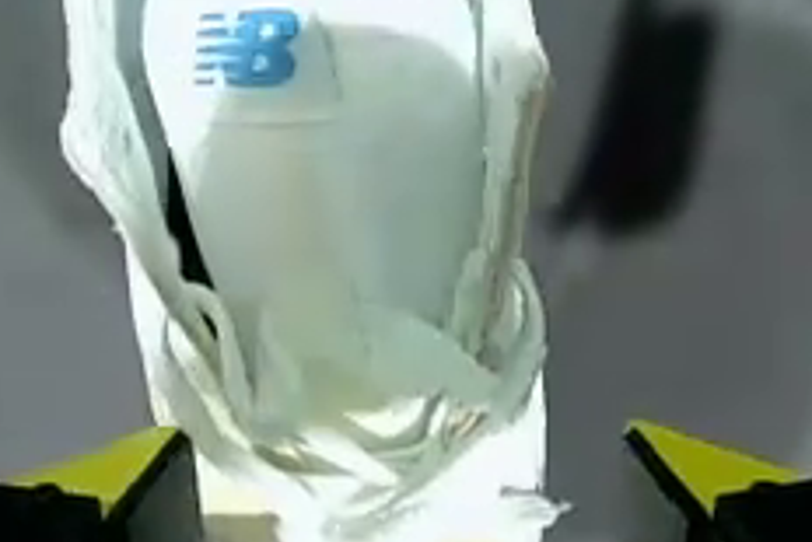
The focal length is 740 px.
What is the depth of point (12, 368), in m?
0.214
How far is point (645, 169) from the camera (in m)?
0.230
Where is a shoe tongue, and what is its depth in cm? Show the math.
Pixel: (309, 54)
Edge pixels: (163, 131), (482, 125)
Apparent size = sqrt((482 - 163)^2 + (131 - 125)^2) = 319 px
Physical size ≈ 5.1 cm
Distance = focal length * physical size / apparent size = 740 * 5.1 / 319 = 11.8 cm
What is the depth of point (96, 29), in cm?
12.4
